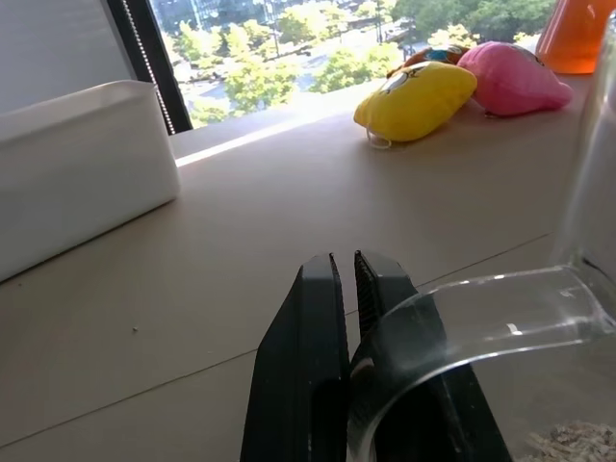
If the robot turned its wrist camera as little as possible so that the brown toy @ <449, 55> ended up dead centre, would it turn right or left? right
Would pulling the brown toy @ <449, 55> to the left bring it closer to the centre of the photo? yes
